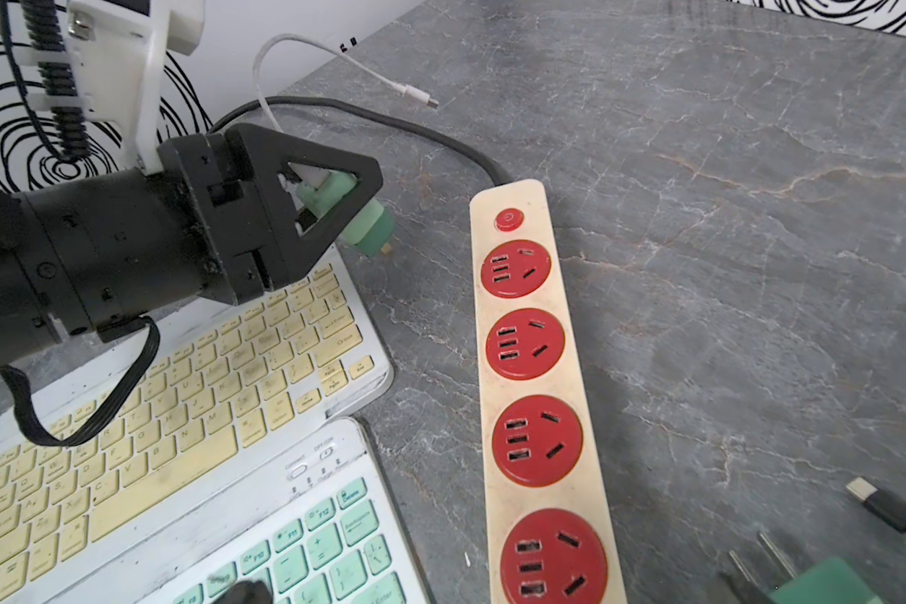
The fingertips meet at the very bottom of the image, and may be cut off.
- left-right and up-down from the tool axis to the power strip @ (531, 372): Right 1.7 cm and down 2.5 cm.
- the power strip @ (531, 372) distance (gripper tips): 12.3 cm.
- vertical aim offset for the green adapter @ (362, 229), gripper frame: Up 1.0 cm.
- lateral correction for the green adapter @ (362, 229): Left 7.5 cm.
